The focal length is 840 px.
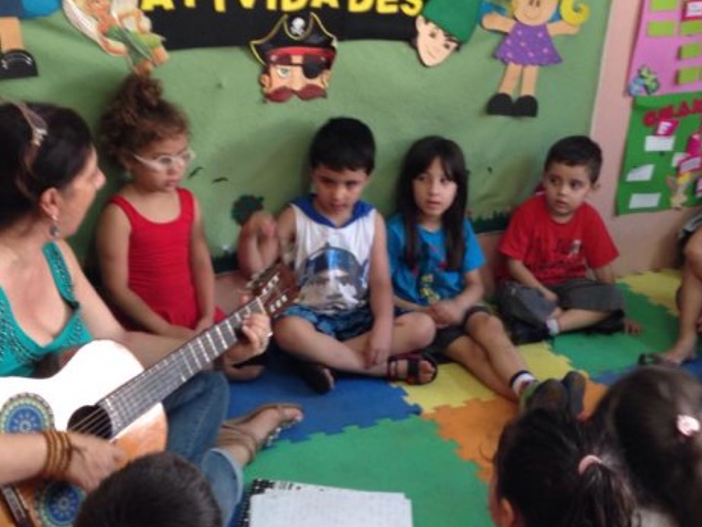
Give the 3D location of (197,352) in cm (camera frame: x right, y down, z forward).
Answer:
(-37, 21, 202)

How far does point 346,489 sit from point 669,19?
2085mm

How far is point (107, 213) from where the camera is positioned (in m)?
2.37

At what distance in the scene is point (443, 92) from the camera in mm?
2814

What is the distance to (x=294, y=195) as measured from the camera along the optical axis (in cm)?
274

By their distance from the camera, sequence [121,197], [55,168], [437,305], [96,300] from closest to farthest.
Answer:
[55,168] < [96,300] < [121,197] < [437,305]

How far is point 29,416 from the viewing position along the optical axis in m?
1.63

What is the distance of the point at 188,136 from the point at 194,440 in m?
0.88

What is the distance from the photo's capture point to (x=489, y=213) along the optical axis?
311 cm

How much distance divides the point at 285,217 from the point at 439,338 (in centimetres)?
67

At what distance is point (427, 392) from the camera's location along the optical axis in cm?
264

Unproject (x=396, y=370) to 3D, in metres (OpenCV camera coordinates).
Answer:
(0.14, 0.34, 2.67)

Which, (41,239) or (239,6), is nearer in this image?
(41,239)

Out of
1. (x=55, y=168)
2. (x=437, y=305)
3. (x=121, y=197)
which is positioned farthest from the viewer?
(x=437, y=305)

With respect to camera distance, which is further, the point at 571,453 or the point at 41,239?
the point at 41,239

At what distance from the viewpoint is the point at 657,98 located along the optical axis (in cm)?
317

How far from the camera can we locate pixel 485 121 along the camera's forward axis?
293 cm

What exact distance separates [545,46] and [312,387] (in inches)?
55.5

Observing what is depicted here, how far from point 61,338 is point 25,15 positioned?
88 cm

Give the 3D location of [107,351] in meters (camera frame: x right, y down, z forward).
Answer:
(-0.52, 0.19, 1.82)

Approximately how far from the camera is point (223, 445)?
2.18 m

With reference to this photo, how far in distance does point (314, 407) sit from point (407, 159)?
89 cm
